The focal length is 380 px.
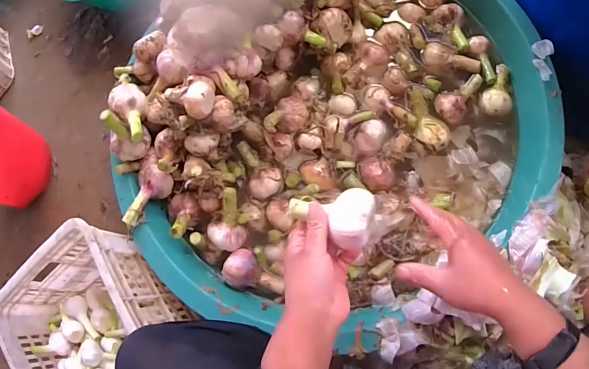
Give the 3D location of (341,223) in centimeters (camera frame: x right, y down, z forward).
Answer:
(4.3, 3.6, 34.7)

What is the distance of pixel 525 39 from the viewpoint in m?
0.499

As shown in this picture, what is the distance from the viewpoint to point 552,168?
0.463 metres

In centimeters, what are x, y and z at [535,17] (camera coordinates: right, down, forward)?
(45.1, -30.1, 55.0)

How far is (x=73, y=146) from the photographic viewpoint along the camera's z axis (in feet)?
2.907

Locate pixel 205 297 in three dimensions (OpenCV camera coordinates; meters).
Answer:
(-0.129, 0.164, 0.513)

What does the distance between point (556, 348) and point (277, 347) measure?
0.248 m

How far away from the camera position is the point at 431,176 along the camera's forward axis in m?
0.557

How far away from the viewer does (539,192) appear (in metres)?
0.462

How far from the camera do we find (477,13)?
0.572m

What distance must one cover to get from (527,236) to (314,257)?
292 mm

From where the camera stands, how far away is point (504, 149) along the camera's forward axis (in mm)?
548

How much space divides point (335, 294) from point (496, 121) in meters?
0.420

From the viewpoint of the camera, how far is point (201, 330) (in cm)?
38.8

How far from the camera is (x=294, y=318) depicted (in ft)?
1.070

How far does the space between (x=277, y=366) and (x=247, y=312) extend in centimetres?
20.3
